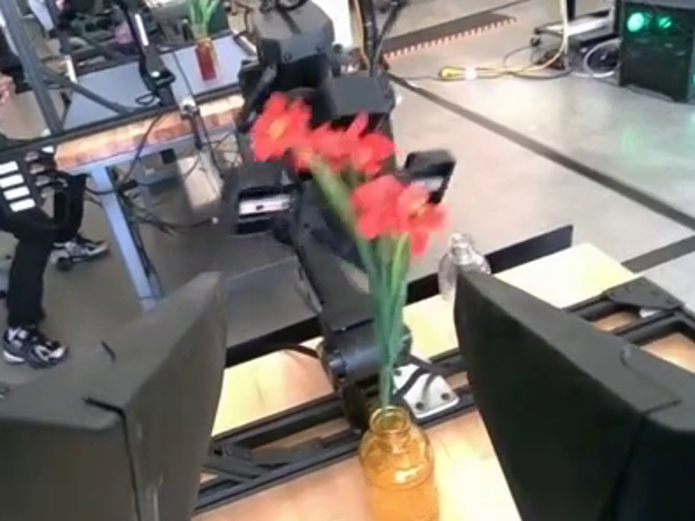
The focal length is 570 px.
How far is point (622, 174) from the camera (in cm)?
257.4
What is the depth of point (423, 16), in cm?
544.9
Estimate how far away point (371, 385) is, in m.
0.572
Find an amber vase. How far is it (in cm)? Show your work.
Position in the image: (395, 449)
Edge pixels: (363, 471), (433, 463)
Size in pixels = sqrt((433 - 363)^2 + (471 - 463)^2) = 70 px
Actual size ≈ 6.0 cm
Depth = focal length * actual size / size in pixels = 570 * 6.0 / 70 = 48.9 cm
